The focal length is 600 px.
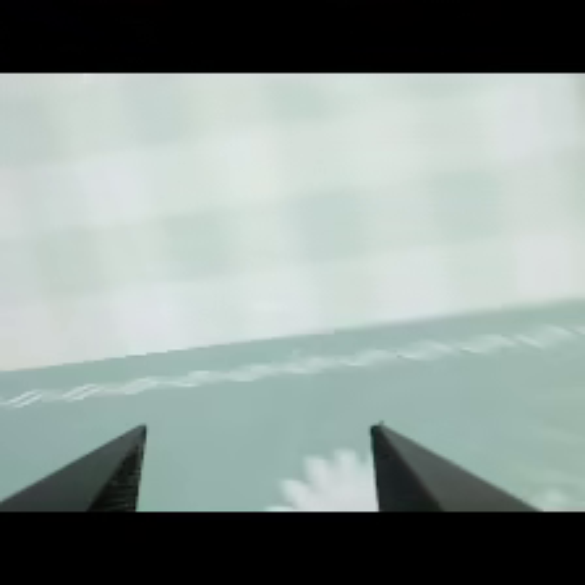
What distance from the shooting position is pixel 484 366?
372 millimetres

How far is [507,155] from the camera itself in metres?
0.35

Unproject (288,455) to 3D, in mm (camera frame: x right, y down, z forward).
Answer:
(22, 83, 381)

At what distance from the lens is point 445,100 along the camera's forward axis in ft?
1.15

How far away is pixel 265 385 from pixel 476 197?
0.560 ft

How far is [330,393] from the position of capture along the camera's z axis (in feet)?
1.23

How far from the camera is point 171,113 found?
354mm

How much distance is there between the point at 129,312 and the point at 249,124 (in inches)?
5.29

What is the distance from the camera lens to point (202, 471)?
383 millimetres

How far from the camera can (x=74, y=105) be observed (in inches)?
13.90

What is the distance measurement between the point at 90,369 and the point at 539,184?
0.29 m

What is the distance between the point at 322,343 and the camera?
37.1 centimetres

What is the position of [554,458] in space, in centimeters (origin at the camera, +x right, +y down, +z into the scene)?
(19.0, 8.4, 38.0)

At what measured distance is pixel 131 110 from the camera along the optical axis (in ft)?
1.16

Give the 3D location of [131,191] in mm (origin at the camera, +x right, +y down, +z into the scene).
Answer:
(-73, -80, 360)

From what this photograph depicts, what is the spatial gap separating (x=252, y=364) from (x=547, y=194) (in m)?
0.20

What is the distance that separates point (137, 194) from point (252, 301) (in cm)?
9.5
